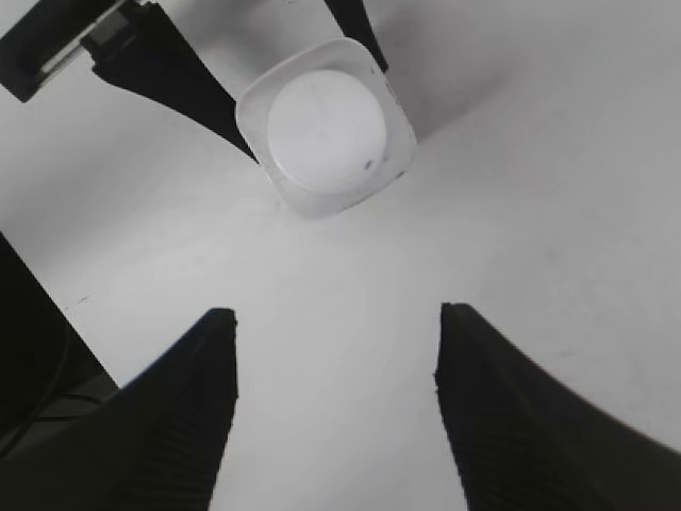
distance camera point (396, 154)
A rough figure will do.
About 7 in.

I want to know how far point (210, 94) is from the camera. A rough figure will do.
About 7 in.

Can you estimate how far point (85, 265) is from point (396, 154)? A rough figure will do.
About 8 in.

